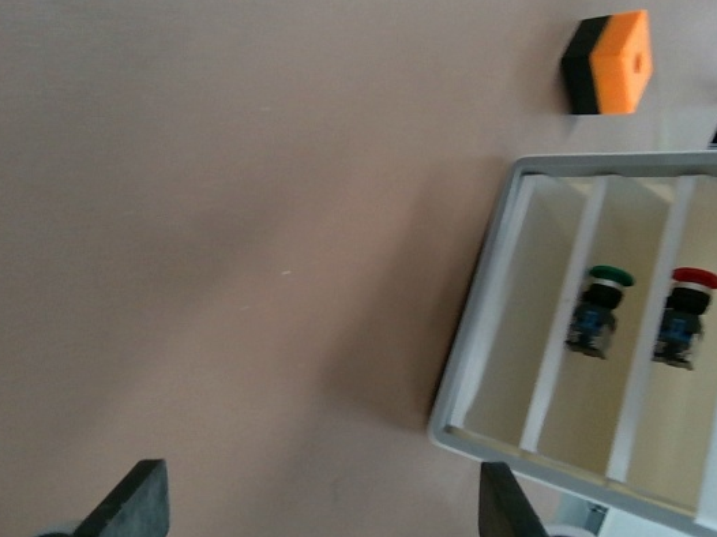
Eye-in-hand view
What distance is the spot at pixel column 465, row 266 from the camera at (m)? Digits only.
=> 0.49
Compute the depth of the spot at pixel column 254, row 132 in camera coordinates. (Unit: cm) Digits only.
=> 29
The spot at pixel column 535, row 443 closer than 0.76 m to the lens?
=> Yes
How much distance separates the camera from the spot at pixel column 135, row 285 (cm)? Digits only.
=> 26
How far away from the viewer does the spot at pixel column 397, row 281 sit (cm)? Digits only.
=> 41
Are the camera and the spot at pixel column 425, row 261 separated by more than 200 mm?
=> Yes
